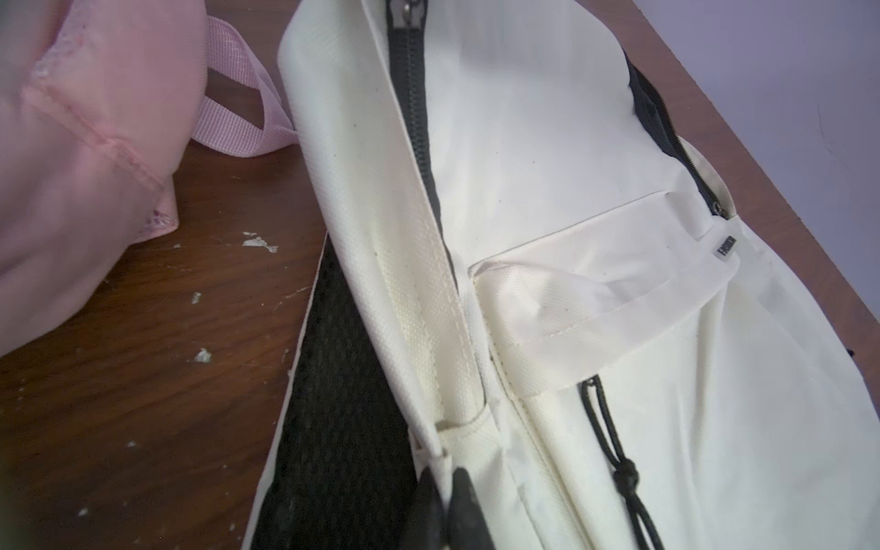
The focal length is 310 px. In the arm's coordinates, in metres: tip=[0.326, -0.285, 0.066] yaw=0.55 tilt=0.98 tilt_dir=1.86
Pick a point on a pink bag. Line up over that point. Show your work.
Pink bag: at (105, 106)
Going straight down, the gripper lands at: (438, 456)
Offset right in the picture ≈ -0.112 m
Offset up in the picture ≈ 0.090 m
Picture right, in the arm's axes = (cos(yaw), sin(yaw)) = (cos(0.55), sin(0.55)) = (0.853, 0.523)
Picture up, in the arm's axes = (-sin(yaw), cos(yaw)) = (-0.523, 0.853)
Move = offset right * picture right + offset up * picture up = -0.112 * (0.853, 0.523) + 0.090 * (-0.523, 0.853) = (-0.143, 0.018) m
New position = tip + move = (0.326, -0.285) + (-0.143, 0.018) = (0.183, -0.267) m
Length of the move = sqrt((-0.143)^2 + 0.018^2) = 0.144 m
Lined up already (within 0.02 m)? 0.144 >= 0.02, so no
